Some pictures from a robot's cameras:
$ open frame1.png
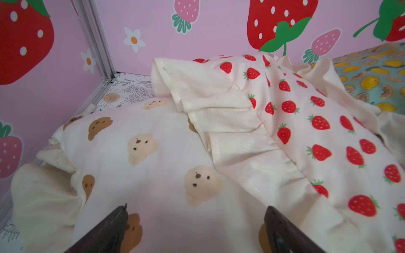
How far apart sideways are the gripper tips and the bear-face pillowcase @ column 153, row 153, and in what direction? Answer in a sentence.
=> The sideways correction needed to align the end effector with the bear-face pillowcase @ column 153, row 153 is 5.4 centimeters to the left.
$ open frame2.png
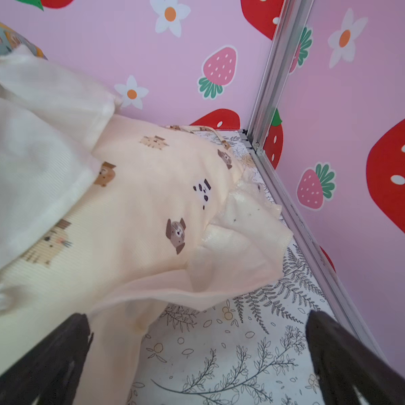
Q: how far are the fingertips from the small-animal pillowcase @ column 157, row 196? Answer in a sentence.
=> The gap between the jaw tips and the small-animal pillowcase @ column 157, row 196 is about 11.8 centimeters.
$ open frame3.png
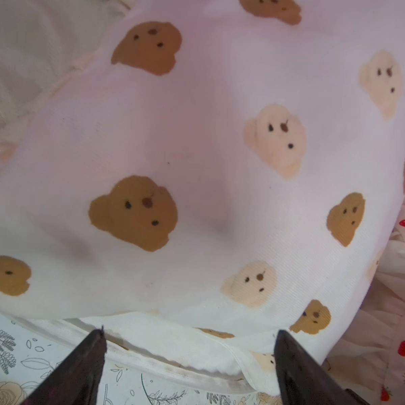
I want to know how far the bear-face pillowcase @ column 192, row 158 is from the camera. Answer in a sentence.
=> The camera is separated from the bear-face pillowcase @ column 192, row 158 by 10.8 centimeters.
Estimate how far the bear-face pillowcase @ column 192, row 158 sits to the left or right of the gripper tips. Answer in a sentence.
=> I need to move sideways to line up with the bear-face pillowcase @ column 192, row 158, and the move is 0.1 centimeters to the left.
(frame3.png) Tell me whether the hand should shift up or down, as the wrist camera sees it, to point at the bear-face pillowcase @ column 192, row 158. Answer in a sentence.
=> The gripper, to aim squarely at the bear-face pillowcase @ column 192, row 158, must move in the image up.
